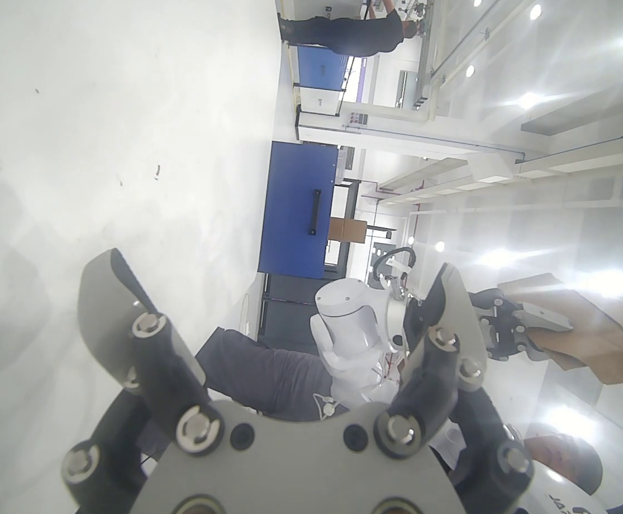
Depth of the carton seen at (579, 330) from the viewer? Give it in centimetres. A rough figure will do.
Looks like 25cm.

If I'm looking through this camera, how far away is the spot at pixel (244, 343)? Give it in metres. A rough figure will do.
Its depth is about 0.94m.

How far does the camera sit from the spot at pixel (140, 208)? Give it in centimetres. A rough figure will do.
18cm or so.

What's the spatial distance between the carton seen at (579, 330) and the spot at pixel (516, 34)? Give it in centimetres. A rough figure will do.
Around 660cm.

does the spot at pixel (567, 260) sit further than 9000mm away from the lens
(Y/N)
N.

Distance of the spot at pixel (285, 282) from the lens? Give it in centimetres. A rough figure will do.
565cm or so.

